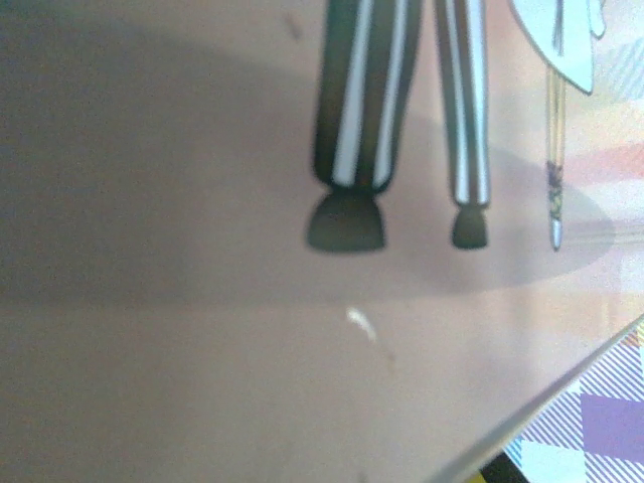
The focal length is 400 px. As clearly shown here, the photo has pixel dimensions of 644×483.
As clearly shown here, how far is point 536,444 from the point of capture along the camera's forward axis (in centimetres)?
64.0

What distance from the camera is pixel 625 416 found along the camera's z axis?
61.5cm

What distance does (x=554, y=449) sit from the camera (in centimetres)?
62.8

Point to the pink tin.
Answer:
(151,382)

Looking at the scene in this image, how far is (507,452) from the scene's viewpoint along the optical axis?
65.0 cm

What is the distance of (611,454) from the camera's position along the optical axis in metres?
0.601

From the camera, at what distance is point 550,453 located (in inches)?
24.71
